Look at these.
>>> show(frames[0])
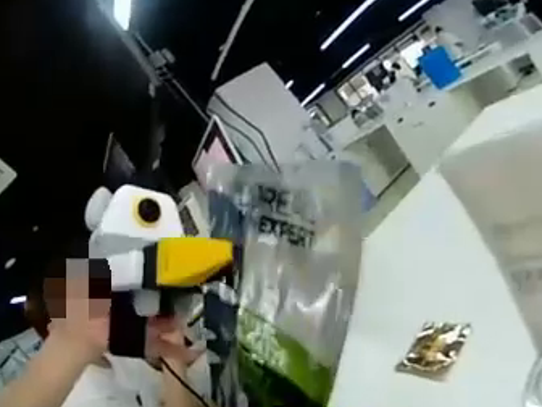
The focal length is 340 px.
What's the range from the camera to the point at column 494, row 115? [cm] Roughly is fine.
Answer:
80 centimeters
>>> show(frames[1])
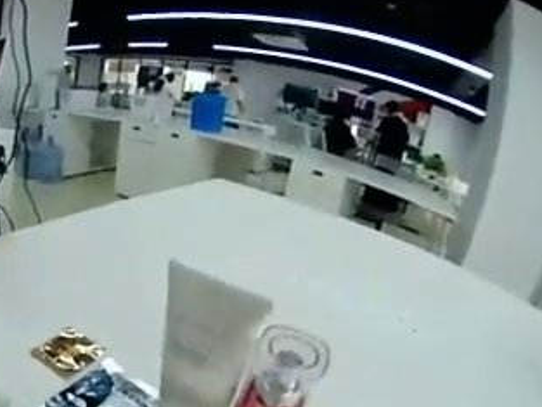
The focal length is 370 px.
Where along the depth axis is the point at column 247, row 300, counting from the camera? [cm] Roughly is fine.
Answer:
17 centimeters
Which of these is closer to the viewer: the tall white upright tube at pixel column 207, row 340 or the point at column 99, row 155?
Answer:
the tall white upright tube at pixel column 207, row 340
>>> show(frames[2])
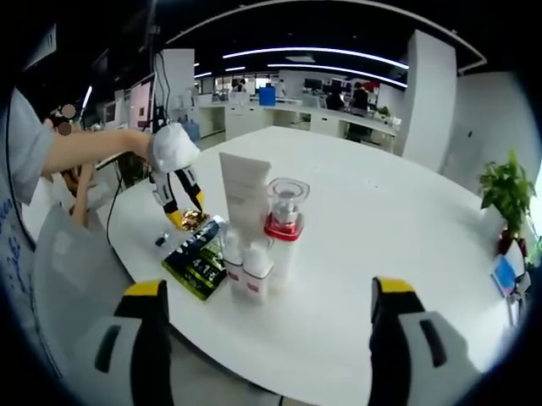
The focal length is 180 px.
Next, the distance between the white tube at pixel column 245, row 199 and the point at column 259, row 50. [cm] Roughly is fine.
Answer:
547 centimeters
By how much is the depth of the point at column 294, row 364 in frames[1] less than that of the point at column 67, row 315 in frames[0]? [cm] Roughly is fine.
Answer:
7 centimeters
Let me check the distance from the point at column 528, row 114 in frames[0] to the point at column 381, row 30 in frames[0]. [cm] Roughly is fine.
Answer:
518 centimeters
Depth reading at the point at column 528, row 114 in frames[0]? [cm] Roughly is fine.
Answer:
62 centimeters
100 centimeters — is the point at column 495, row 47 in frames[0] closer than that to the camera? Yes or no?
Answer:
no
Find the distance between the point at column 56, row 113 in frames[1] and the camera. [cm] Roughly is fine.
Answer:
319 centimeters
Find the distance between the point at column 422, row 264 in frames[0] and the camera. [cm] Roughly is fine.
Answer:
42 centimeters
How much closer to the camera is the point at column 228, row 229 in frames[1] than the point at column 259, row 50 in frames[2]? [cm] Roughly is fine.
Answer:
285 centimeters
